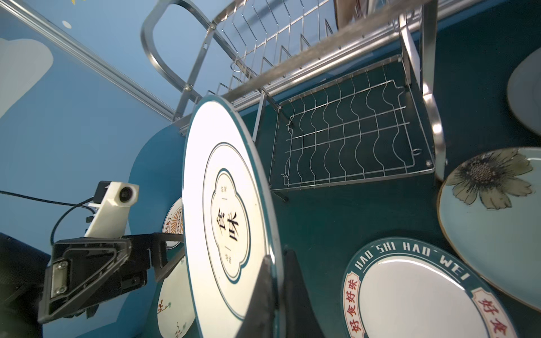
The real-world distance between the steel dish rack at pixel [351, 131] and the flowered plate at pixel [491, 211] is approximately 26.3 centimeters.
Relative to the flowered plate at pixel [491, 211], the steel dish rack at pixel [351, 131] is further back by 18.5 centimeters.
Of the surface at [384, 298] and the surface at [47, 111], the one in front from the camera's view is the surface at [384, 298].
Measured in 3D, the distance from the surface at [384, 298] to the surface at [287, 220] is 22.7 centimeters.
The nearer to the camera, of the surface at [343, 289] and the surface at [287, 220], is the surface at [343, 289].
